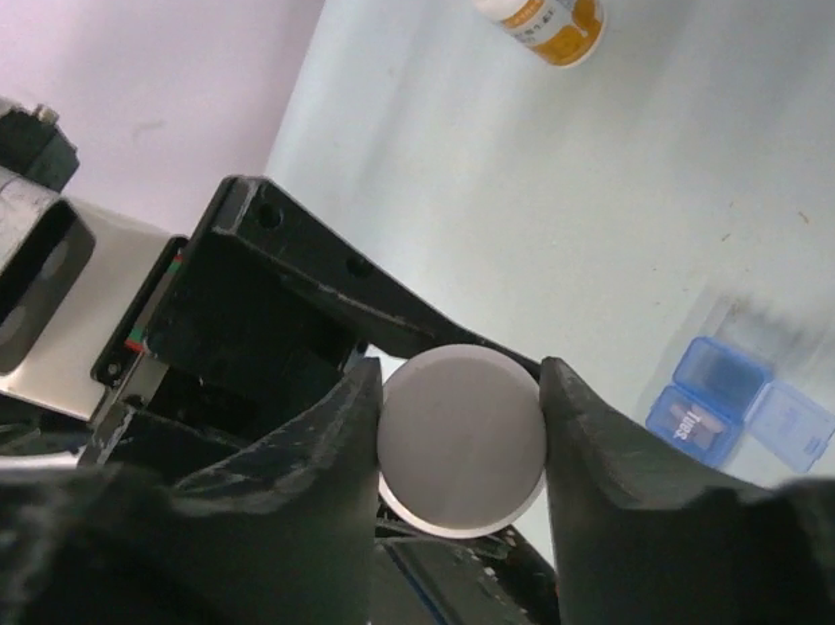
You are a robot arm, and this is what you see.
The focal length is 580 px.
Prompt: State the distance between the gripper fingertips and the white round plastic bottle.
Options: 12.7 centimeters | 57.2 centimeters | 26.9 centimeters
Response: 26.9 centimeters

